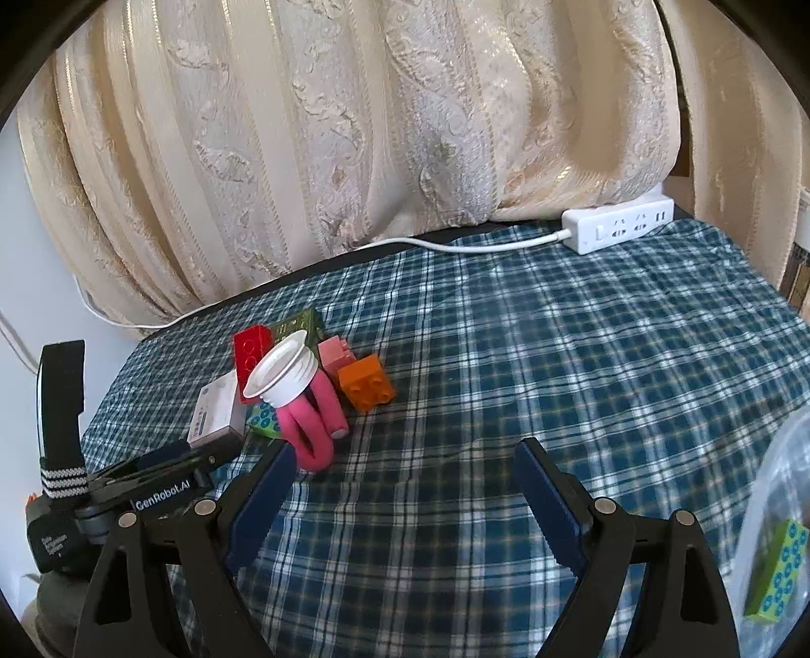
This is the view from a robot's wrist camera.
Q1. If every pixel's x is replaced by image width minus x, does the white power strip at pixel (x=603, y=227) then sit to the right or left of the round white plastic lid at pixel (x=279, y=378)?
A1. left

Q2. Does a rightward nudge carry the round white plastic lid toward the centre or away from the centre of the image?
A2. toward the centre

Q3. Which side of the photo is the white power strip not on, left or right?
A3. left

